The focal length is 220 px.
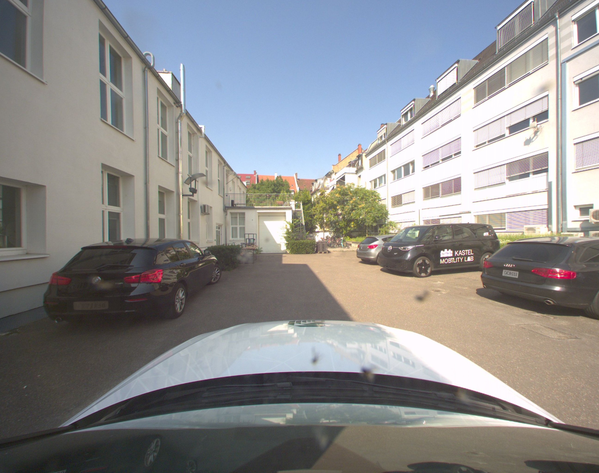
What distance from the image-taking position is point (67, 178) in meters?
5.20

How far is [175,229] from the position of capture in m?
10.4

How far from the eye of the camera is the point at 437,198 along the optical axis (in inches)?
786

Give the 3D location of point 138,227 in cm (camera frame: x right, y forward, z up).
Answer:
(-572, 776, 26)

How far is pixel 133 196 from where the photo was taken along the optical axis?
7566mm

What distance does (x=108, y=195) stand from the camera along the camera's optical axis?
6963 millimetres

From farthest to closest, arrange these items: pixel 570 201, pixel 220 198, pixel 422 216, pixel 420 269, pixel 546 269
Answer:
pixel 422 216 → pixel 220 198 → pixel 570 201 → pixel 420 269 → pixel 546 269

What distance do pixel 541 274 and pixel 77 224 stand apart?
10.0m

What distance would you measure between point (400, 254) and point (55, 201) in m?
9.62

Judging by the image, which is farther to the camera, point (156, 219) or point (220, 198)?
point (220, 198)

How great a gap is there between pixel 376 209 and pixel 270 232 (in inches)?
459

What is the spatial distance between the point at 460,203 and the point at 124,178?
2083 centimetres

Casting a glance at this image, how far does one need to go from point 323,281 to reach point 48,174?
7.08m

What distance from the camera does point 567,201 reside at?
11393 mm

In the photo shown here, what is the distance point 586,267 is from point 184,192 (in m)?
13.6

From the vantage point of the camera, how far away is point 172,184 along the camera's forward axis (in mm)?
10235

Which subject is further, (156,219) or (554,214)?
(554,214)

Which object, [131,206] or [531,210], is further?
[531,210]

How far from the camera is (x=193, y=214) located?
1311 centimetres

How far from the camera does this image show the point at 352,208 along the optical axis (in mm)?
26447

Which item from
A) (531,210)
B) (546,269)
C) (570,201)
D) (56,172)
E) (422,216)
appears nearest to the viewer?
(546,269)

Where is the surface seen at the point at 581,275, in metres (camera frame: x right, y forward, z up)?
(4.76, 3.84, -0.68)

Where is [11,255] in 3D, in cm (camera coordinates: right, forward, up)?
(-579, 444, -40)
